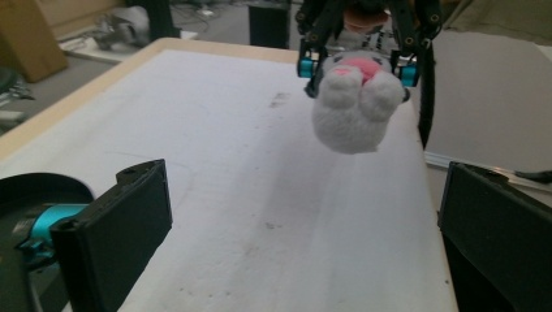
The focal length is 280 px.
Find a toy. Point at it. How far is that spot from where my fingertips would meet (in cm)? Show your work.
Where the fingertips would meet: at (300, 174), depth ≈ 11.4 cm
Toy: at (362, 94), depth ≈ 16.4 cm
Ahead = object depth − fingertip depth = 16.4 − 11.4 = 5.0 cm
Right of the fingertips ≈ 4.1 cm
Down from the fingertips ≈ -4.3 cm
Distance = √(ahead² + right² + down²) = √(5.0² + 4.1² + (-4.3)²) = 7.8 cm
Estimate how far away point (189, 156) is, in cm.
35.6
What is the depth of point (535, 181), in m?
1.165
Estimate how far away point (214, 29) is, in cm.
278.2
